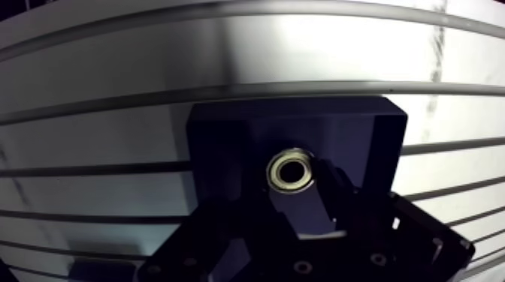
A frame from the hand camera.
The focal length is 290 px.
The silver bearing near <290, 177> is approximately 1.1 inches in width.
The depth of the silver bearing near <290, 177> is 7.1 inches.
